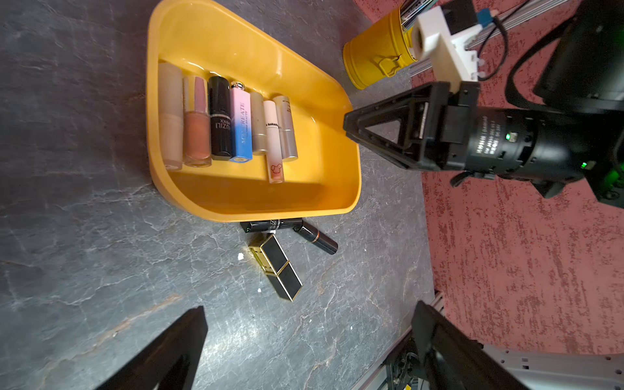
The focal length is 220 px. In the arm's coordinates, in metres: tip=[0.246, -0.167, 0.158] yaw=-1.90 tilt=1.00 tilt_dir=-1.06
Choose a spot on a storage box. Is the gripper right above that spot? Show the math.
Storage box: at (321, 152)
Where the gripper would land: (188, 279)
Error right in the picture ≈ 0.171 m
Error up in the picture ≈ 0.160 m
Picture right, in the arm's axes = (cos(yaw), sin(yaw)) = (cos(-1.90), sin(-1.90)) = (-0.323, -0.946)
Picture up, in the arm's axes = (-sin(yaw), cos(yaw)) = (0.946, -0.323)
Move = error right × picture right + error up × picture up = 0.171 × (-0.323, -0.946) + 0.160 × (0.946, -0.323) = (0.096, -0.213) m
Target = tip + move = (0.246, -0.167) + (0.096, -0.213) = (0.342, -0.380) m
Distance to move = √(0.096² + (-0.213)²) = 0.234 m
Lined up (within 0.02 m)? 0.234 ≥ 0.02, so no
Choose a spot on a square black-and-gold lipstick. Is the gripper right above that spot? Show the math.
Square black-and-gold lipstick: at (276, 266)
Where the gripper would land: (188, 279)
Error right in the picture ≈ 0.081 m
Error up in the picture ≈ 0.007 m
Picture right, in the arm's axes = (cos(yaw), sin(yaw)) = (cos(-1.90), sin(-1.90)) = (-0.323, -0.946)
Picture up, in the arm's axes = (-sin(yaw), cos(yaw)) = (0.946, -0.323)
Move = error right × picture right + error up × picture up = 0.081 × (-0.323, -0.946) + 0.007 × (0.946, -0.323) = (-0.020, -0.079) m
Target = tip + move = (0.246, -0.167) + (-0.020, -0.079) = (0.226, -0.246) m
Distance to move = √((-0.020)² + (-0.079)²) = 0.081 m
Lined up (within 0.02 m)? 0.081 ≥ 0.02, so no
